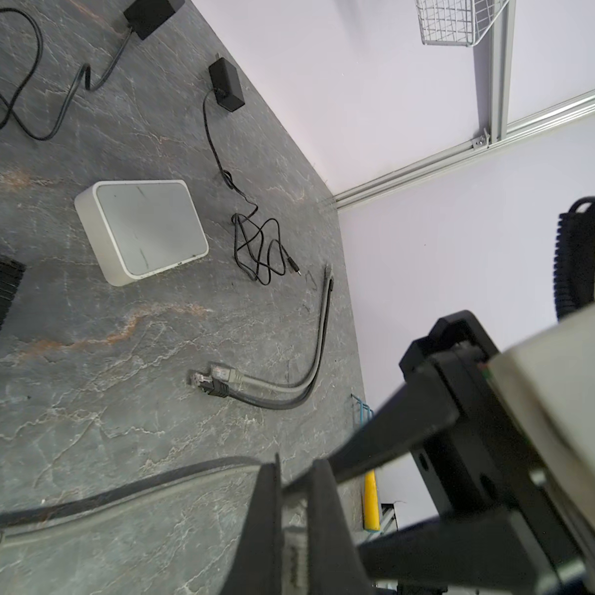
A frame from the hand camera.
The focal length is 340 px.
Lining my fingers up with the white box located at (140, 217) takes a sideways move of 11.2 cm left.
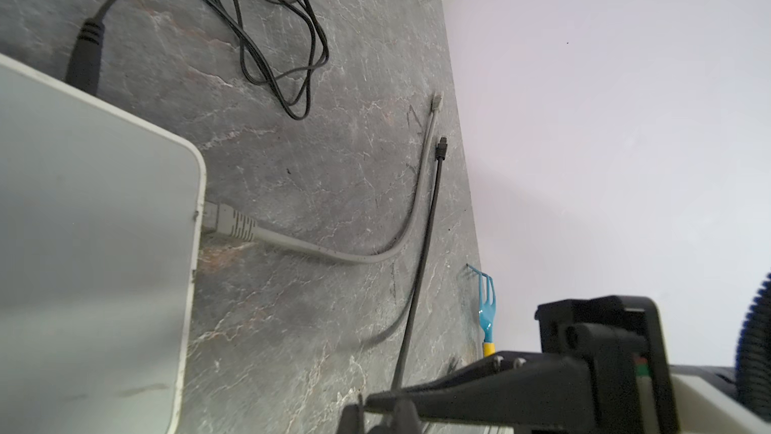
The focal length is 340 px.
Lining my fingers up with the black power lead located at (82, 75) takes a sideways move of 9.1 cm left.
